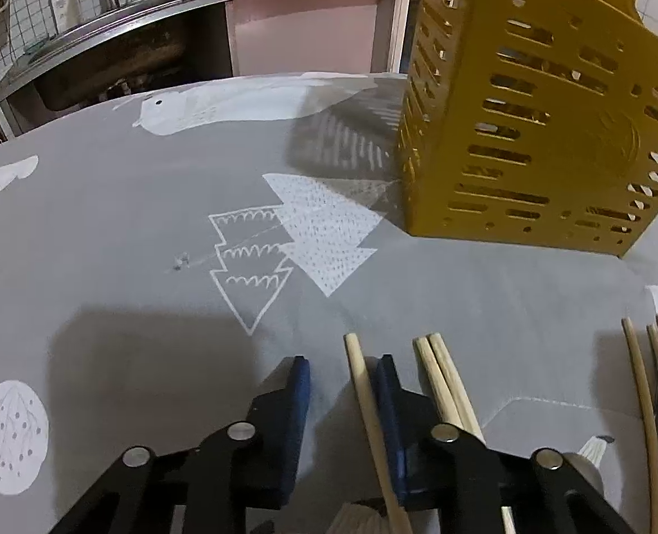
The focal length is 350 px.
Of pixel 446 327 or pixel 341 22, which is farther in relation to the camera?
pixel 341 22

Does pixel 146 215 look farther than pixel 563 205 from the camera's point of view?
Yes

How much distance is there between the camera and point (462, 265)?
153 mm

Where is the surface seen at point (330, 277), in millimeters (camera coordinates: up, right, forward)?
(-4, 1, 146)

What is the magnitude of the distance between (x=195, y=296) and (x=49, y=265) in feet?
0.326

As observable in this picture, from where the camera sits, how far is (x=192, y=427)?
108 millimetres

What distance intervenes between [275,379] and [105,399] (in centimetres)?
7.1

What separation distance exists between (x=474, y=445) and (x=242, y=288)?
106 mm

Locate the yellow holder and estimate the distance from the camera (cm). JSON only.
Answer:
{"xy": [556, 116], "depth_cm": 10.3}

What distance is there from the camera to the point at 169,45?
2.303ft

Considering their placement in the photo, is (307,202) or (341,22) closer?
(307,202)

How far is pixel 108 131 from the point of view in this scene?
8.35 inches

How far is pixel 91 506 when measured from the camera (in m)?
0.045

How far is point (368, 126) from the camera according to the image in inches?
8.29

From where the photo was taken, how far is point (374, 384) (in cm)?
11.9

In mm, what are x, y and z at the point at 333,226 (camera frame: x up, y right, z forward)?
(19, 2, 162)

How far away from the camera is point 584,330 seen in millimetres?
133

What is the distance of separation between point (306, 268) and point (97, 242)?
11.4cm
